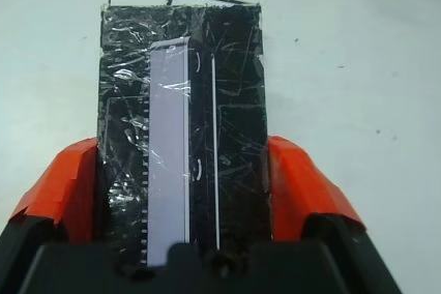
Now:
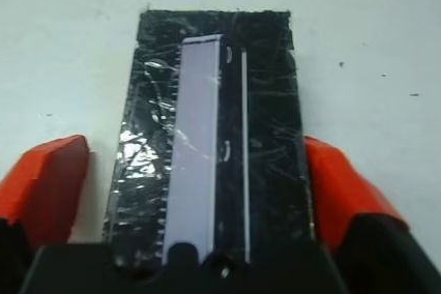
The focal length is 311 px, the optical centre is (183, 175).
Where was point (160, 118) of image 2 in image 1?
moved
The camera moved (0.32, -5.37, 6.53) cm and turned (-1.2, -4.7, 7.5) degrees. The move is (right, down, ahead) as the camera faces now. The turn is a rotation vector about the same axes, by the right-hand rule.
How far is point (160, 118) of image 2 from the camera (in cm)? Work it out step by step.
Same point in image 1: it moved, so can't triangulate
Depth by eye ≈ 9.5 cm
